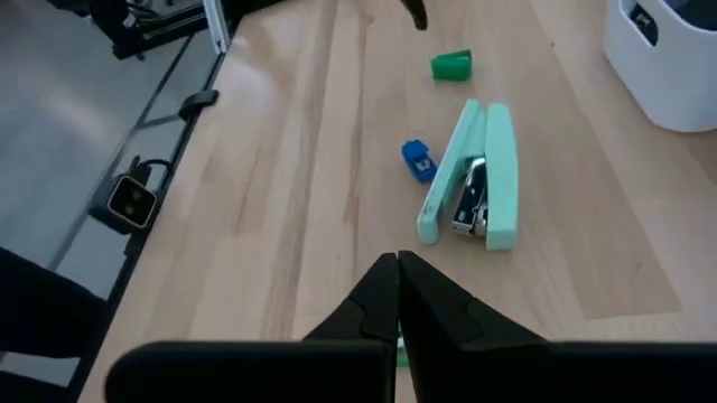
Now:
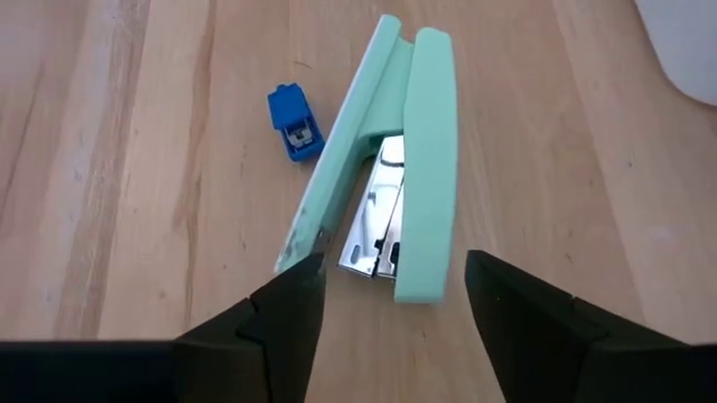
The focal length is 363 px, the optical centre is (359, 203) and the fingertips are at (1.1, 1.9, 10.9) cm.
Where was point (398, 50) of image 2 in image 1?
[478, 116]
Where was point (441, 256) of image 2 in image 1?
[514, 211]
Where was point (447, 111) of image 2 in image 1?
[509, 142]
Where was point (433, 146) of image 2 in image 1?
[502, 159]
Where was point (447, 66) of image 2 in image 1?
[507, 120]
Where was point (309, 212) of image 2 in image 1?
[435, 192]
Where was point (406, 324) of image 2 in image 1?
[494, 264]
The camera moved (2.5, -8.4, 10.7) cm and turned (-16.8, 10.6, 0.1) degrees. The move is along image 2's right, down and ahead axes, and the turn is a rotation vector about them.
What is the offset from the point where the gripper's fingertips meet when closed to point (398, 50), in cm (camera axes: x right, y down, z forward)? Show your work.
In image 1: (478, 116)
Lens distortion: small
With the camera's turn undone = (478, 116) rotated by (16.8, -10.6, -0.1) degrees = (416, -2)
Shift in y = -2 − 50 = -52 px
Pixels from centre = -2 − 203 = -205 px
Depth = (focal length × move down − pixels from centre × move ahead) ÷ shift = (363 × (-8.4) − (-205) × 10.7) ÷ (-52) = (-3049.2 − (-2193.5)) ÷ (-52) = -855.7 ÷ (-52) = 16.5 cm
Right of the camera = (x − centre x) × depth ÷ focal length = (398 − 359) × 16.5 ÷ 363 = 1.8 cm
Down from the camera = (y − centre y) × depth ÷ focal length = (50 − 203) × 16.5 ÷ 363 = -7.0 cm
Offset = (right, down, depth) − fingertips = (1.8, -7.0, 16.5) − (1.1, 1.9, 10.9) = (0.7, -8.9, 5.6) cm
Is that point where the fingertips would close? no
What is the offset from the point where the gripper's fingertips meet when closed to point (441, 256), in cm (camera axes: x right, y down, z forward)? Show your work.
In image 1: (514, 211)
Lens distortion: small
With the camera's turn undone = (514, 211) rotated by (16.8, -10.6, -0.1) degrees = (443, 104)
Shift in y = 104 − 256 = -152 px
Pixels from centre = 104 − 203 = -99 px
Depth = (focal length × move down − pixels from centre × move ahead) ÷ shift = (363 × (-8.4) − (-99) × 10.7) ÷ (-152) = (-3049.2 − (-1059.3)) ÷ (-152) = -1989.9 ÷ (-152) = 13.1 cm
Right of the camera = (x − centre x) × depth ÷ focal length = (441 − 359) × 13.1 ÷ 363 = 3.0 cm
Down from the camera = (y − centre y) × depth ÷ focal length = (256 − 203) × 13.1 ÷ 363 = 1.9 cm
Offset = (right, down, depth) − fingertips = (3.0, 1.9, 13.1) − (1.1, 1.9, 10.9) = (1.9, 0.0, 2.2) cm
Is that point where the fingertips would close? no
